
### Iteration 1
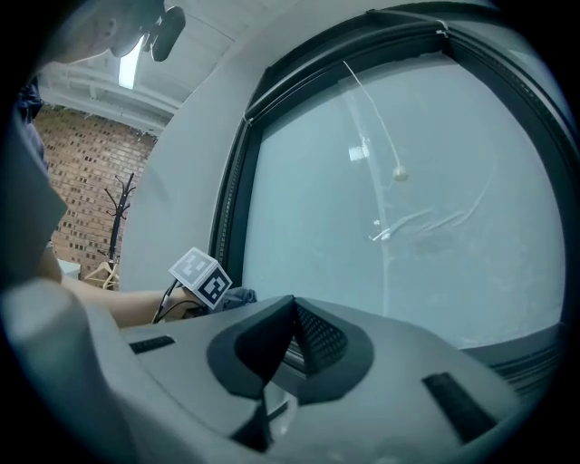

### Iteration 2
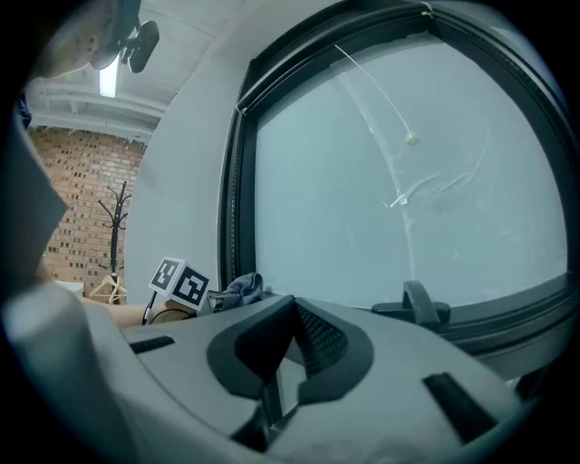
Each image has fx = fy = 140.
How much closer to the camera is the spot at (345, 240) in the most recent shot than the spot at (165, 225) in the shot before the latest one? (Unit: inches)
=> 3.2in.
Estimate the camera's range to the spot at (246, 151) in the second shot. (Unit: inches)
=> About 17.8in.
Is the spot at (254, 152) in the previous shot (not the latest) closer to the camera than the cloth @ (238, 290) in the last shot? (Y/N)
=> N.
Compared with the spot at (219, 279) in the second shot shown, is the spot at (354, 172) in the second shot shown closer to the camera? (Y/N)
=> Y.
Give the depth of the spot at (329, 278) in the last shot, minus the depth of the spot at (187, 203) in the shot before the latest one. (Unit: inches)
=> -4.7in.
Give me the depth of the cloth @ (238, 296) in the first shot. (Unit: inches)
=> About 13.1in.
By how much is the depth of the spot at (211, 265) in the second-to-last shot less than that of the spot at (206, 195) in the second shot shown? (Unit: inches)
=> 8.1in.
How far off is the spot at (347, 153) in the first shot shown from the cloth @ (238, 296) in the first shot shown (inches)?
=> About 17.4in.
